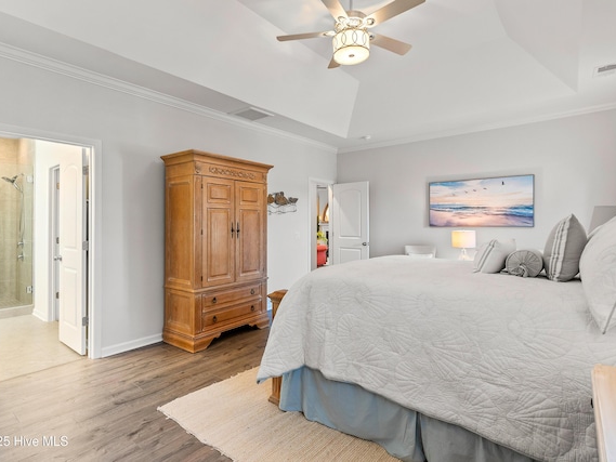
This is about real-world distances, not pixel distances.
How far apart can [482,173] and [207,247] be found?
3.84 m

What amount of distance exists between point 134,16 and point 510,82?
149 inches

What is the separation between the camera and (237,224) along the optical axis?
12.7 ft

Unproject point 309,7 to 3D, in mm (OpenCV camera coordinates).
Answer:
(14, -2005, 3116)

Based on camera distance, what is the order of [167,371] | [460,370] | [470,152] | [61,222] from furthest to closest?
[470,152], [61,222], [167,371], [460,370]

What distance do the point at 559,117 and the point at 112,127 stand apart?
16.9 feet

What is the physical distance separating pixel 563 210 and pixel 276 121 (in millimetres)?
3823

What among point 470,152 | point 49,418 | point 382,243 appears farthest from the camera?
point 382,243

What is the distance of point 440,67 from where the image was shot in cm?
406

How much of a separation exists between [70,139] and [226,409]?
8.63 feet

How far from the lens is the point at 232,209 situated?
382 cm

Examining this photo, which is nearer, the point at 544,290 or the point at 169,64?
the point at 544,290

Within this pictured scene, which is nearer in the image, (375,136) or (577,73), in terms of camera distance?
(577,73)

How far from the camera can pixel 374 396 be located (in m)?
1.85

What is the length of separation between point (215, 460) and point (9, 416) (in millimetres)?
1513

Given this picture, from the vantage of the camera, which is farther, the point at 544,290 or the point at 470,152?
the point at 470,152

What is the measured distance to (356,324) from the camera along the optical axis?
6.30ft

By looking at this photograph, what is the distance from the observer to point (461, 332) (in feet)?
5.11

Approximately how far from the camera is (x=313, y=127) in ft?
15.8

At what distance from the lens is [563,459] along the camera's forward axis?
4.10 ft

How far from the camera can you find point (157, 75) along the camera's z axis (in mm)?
3205

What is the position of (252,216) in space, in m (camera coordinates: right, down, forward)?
(-0.64, -0.16, 4.07)

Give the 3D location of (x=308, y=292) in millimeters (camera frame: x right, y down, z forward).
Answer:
(3, 379, 2139)
